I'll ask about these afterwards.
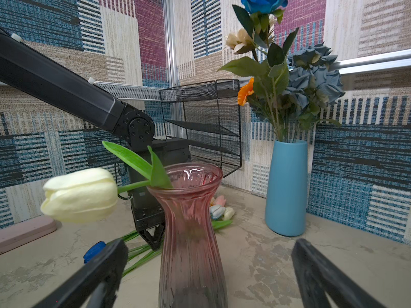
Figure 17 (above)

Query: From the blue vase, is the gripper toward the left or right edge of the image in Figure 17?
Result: left
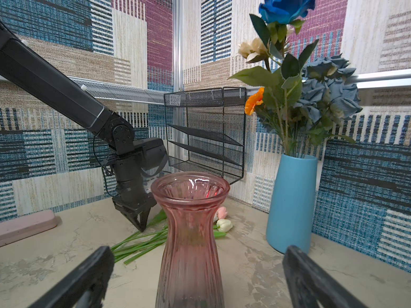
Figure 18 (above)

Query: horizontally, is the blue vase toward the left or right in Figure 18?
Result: right
